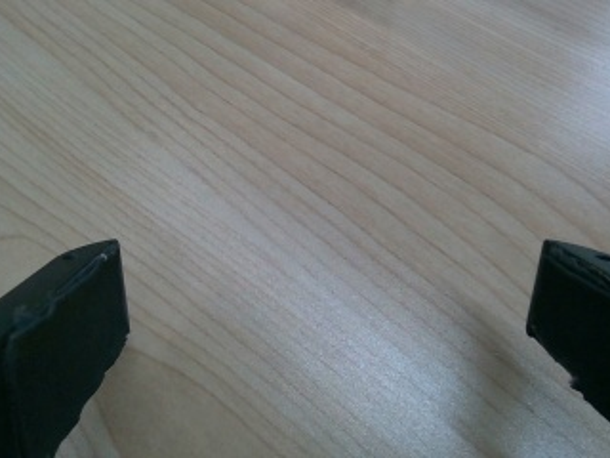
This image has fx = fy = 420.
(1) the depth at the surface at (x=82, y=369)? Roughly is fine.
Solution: Approx. 69 mm
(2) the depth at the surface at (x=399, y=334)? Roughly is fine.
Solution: Approx. 109 mm
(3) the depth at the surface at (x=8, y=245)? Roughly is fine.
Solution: Approx. 119 mm
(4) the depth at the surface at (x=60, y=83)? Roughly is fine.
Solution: Approx. 155 mm
